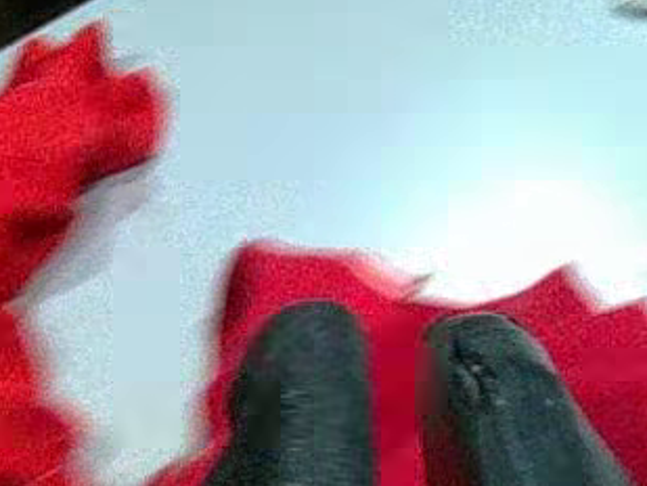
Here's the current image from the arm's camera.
Q: What is the depth value of pixel (229, 332)? No need to be exact.
A: Close to 285 millimetres.
Q: Check if pixel (120, 1) is closer to camera than pixel (321, 344). Reply YES or NO.
A: NO.
Q: What distance is pixel (352, 350) from the camera at? No need to be exact.
A: Roughly 83 millimetres.
Q: Would pixel (65, 417) be more than 700 millimetres from the camera in this shot? Reply YES or NO.
A: NO.
Q: Along the viewing direction, how far away is pixel (526, 294)? No need to be exact.
A: It's about 265 millimetres away.
